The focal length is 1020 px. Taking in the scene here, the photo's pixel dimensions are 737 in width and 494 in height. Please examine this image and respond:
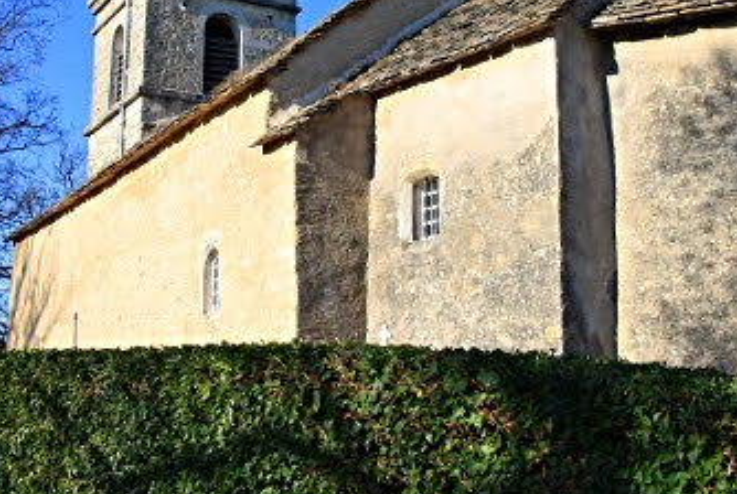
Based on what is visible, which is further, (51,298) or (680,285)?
(51,298)

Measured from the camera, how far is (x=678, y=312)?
11.6 metres

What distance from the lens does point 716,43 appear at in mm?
11928

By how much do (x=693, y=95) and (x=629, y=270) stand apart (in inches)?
85.3

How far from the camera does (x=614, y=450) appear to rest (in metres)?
5.63

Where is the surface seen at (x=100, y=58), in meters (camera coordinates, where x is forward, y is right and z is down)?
(27.80, -7.49, -5.28)

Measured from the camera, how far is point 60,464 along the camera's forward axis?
328 inches

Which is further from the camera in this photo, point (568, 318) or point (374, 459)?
point (568, 318)

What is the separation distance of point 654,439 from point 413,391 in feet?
4.72

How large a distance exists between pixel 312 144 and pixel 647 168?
4514 mm

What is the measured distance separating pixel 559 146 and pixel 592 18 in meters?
1.85

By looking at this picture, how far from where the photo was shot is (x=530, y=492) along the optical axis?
577 centimetres

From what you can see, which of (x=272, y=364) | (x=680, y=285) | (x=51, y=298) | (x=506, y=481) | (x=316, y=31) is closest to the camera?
(x=506, y=481)

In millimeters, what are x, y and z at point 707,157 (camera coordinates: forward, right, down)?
(11717, 3851, -1040)

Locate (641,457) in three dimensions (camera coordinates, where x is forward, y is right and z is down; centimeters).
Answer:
(553, 142, 108)

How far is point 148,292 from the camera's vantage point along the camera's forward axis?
736 inches

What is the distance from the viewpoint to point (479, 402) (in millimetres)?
6009

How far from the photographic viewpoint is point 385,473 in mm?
6295

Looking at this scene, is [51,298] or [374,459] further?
[51,298]

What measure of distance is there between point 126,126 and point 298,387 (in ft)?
62.9

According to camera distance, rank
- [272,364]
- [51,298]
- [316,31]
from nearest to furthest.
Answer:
[272,364] < [316,31] < [51,298]

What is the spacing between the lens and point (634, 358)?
11818 mm

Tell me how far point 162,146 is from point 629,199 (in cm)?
932
